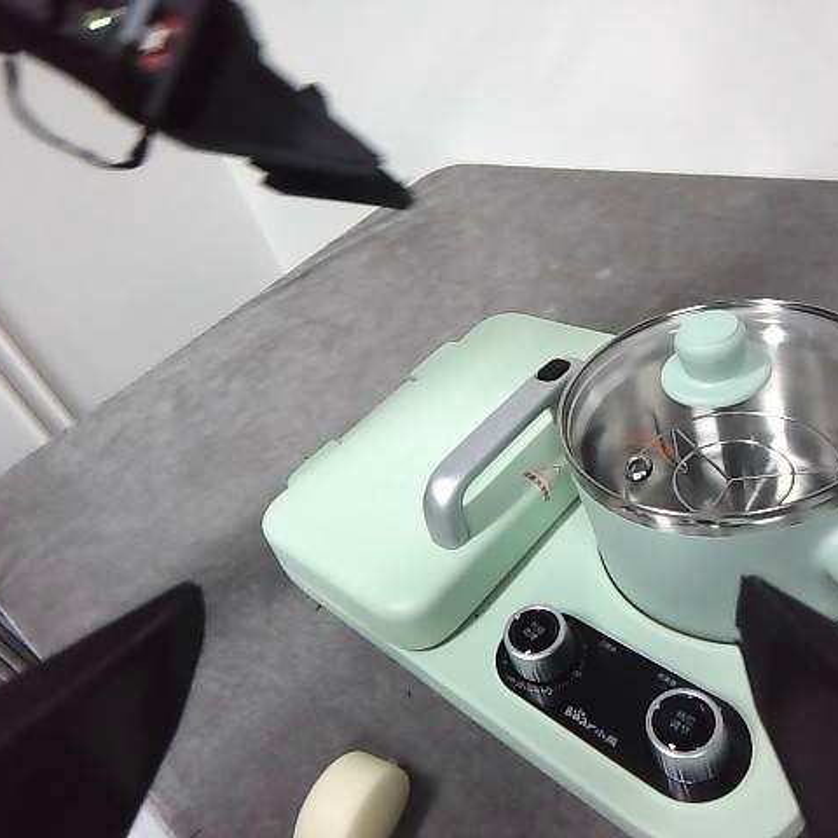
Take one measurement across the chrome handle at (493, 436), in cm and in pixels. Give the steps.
Actual size ≈ 10.9 cm
Edges: (431, 536), (530, 378)
Size in pixels = sqrt((530 - 431)^2 + (536 - 378)^2) = 186 px
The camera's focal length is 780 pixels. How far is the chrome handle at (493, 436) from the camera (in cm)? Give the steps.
Depth = focal length * actual size / size in pixels = 780 * 10.9 / 186 = 45.7 cm
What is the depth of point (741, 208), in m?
0.78
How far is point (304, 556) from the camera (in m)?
0.47
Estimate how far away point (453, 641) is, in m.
0.43
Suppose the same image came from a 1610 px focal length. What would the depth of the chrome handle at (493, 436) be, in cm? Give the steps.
Depth = focal length * actual size / size in pixels = 1610 * 10.9 / 186 = 94.3 cm
